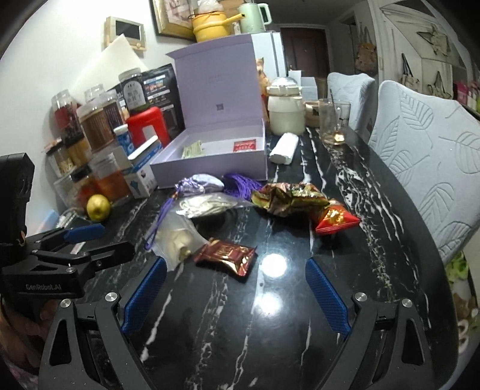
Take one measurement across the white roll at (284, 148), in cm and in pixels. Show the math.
Actual size: about 4.3 cm
Edges: (275, 145), (295, 152)
Size in pixels = sqrt((295 - 275)^2 + (152 - 145)^2) = 21 px
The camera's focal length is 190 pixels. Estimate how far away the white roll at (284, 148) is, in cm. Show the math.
Depth = focal length * actual size / size in pixels = 190 * 4.3 / 21 = 38.9 cm
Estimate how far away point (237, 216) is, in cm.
26.1
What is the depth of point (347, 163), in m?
0.326
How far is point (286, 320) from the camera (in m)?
0.141
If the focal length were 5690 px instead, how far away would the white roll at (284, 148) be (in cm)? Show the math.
Depth = focal length * actual size / size in pixels = 5690 * 4.3 / 21 = 1165.1 cm
